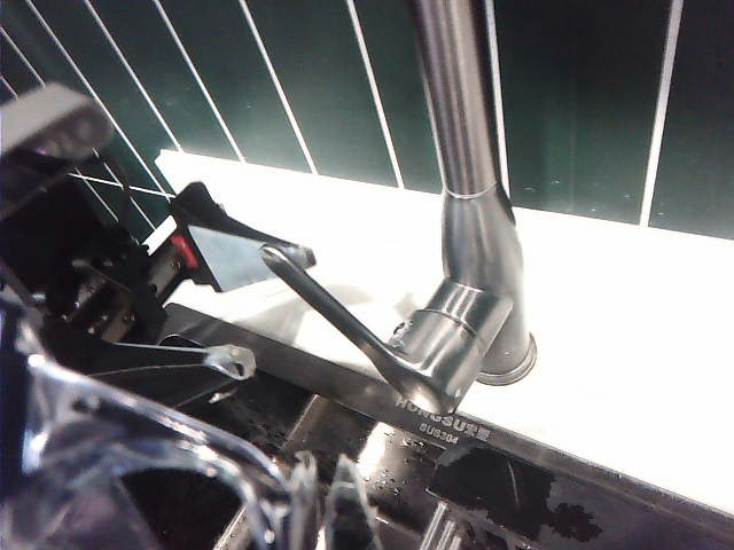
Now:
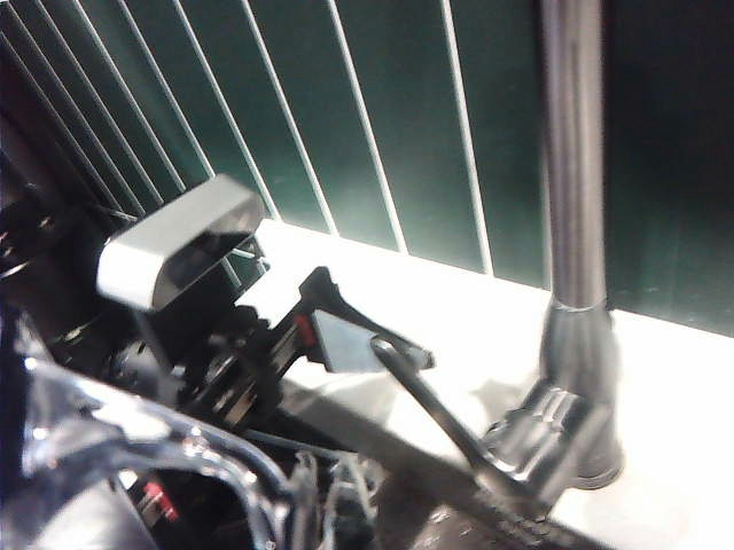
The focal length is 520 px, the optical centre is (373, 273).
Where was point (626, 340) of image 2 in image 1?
[533, 237]
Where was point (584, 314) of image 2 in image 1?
[478, 201]
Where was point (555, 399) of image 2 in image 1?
[458, 295]
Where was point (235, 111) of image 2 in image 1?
[111, 27]
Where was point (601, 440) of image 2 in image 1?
[509, 334]
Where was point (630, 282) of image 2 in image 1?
[533, 179]
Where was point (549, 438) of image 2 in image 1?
[453, 333]
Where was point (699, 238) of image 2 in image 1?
[593, 122]
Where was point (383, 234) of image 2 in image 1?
[290, 156]
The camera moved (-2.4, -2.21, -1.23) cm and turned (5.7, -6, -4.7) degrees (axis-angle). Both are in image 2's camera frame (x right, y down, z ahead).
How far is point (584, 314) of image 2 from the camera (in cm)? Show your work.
Same point in image 1: (478, 201)
Lens distortion: small
With the camera's turn undone = (478, 201) rotated by (-5.7, 6, 4.7) degrees = (539, 263)
Disparity in y = 263 − 314 = -51 px
Pixels from centre = 263 − 273 = -10 px
Depth = (focal length × move down − pixels from centre × move ahead) / disparity = (520 × (-2.21) − (-10) × (-1.23)) / (-51) = (-1149.2 − 12.3) / (-51) = -1161.5 / (-51) = 22.8 cm
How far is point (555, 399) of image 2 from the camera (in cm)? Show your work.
Same point in image 1: (458, 295)
Lens distortion: small
With the camera's turn undone = (458, 295) rotated by (-5.7, 6, 4.7) degrees = (512, 358)
Disparity in x = 512 − 555 = -43 px
Pixels from centre = 512 − 373 = 139 px
Depth = (focal length × move right − pixels from centre × move ahead) / disparity = (520 × (-2.4) − 139 × (-1.23)) / (-43) = (-1248 − (-170.97)) / (-43) = -1077.03 / (-43) = 25.0 cm
